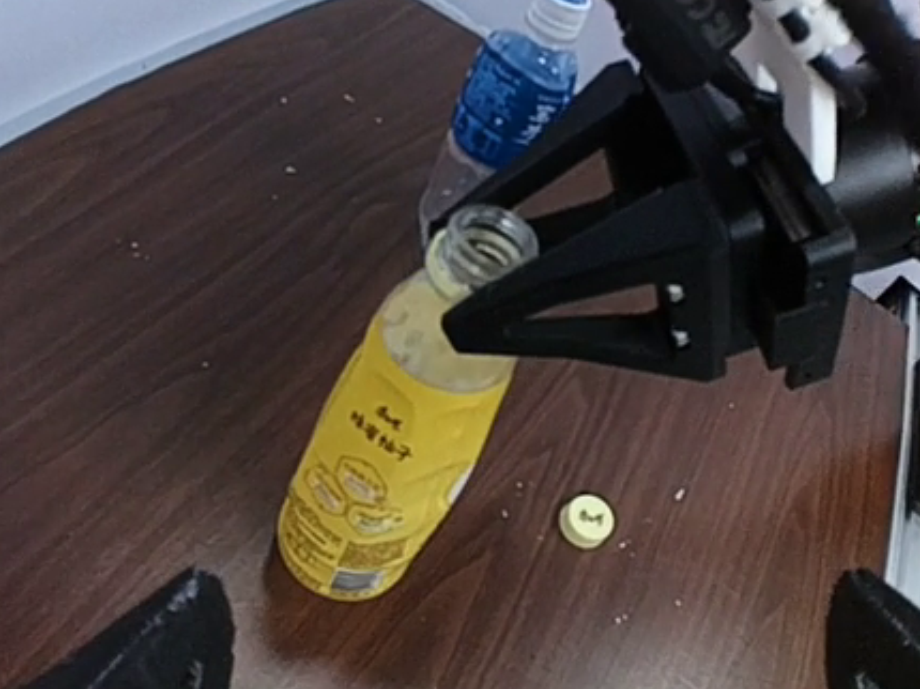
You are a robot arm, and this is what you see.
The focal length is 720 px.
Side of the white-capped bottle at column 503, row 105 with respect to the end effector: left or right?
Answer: Left
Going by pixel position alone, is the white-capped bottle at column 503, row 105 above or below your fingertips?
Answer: Above
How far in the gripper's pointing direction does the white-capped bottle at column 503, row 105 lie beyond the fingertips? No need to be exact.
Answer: 14 in
